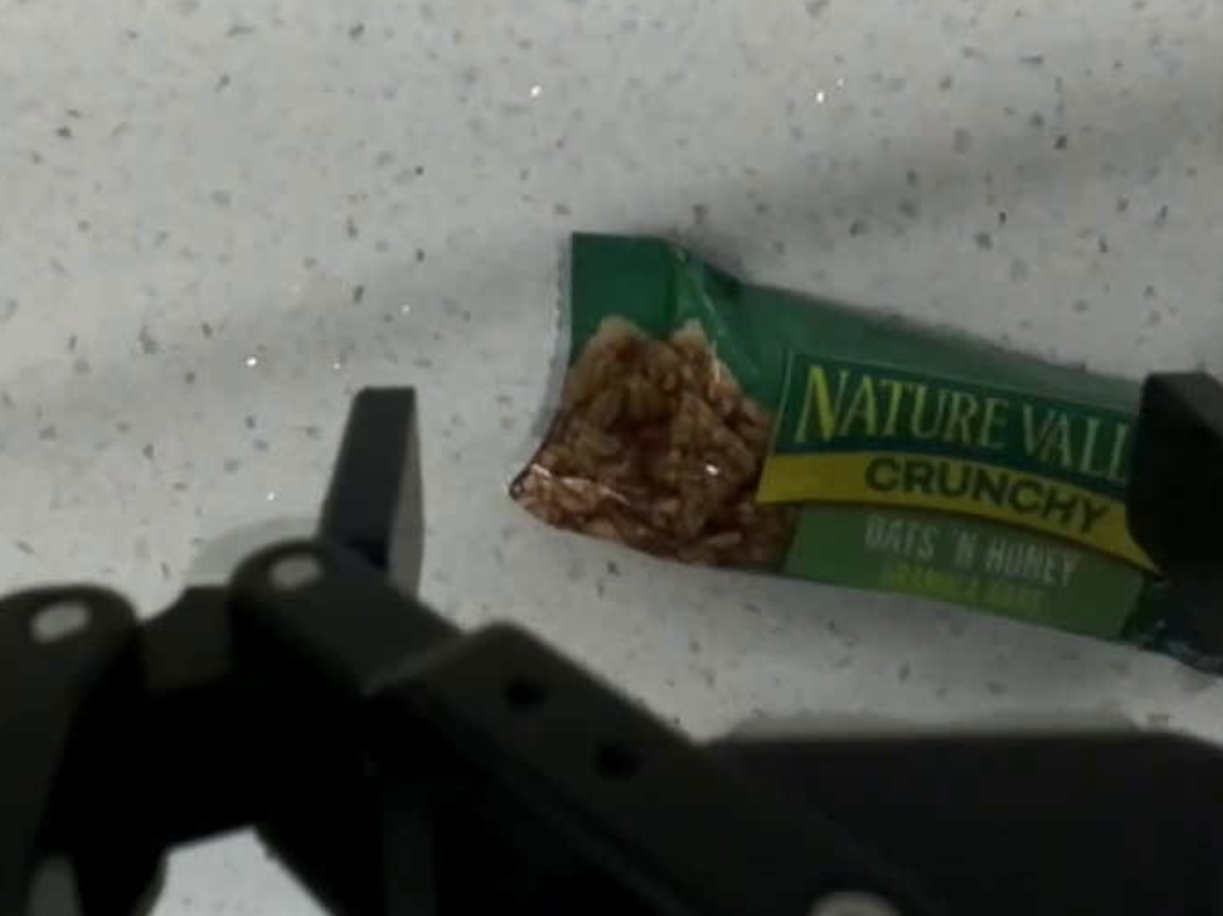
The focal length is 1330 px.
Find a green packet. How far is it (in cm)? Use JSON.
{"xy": [793, 435], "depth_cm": 19.8}
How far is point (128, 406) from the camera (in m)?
0.23
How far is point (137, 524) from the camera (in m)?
0.23
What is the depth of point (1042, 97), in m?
0.20
